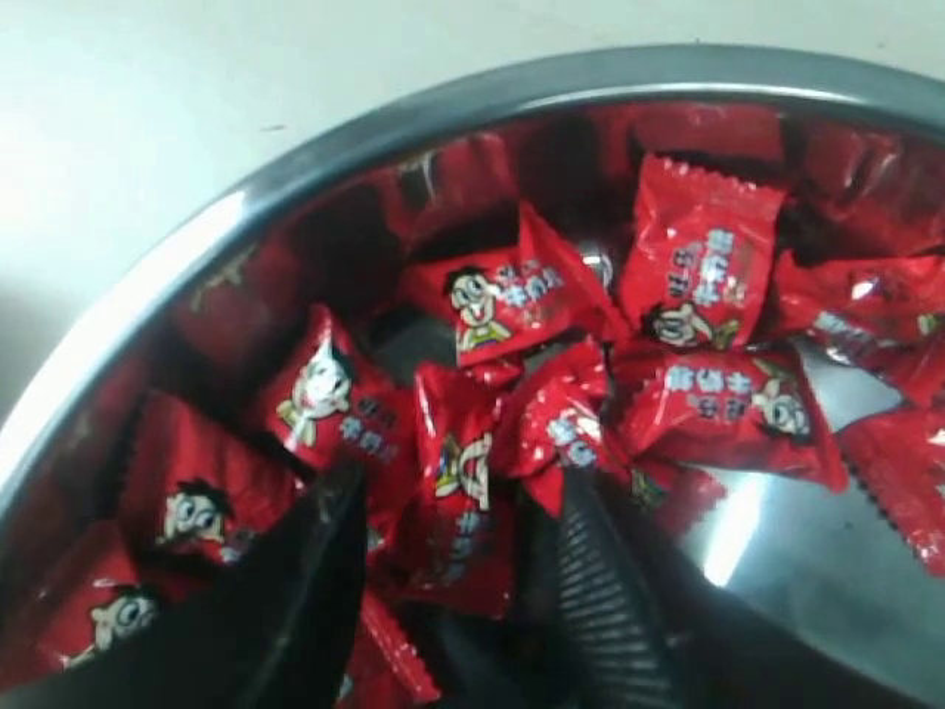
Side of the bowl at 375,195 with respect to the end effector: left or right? left
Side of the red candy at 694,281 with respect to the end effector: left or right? right
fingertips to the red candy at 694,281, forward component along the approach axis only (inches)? 0.7 inches
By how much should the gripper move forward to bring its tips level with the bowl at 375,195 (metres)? 0.016 metres
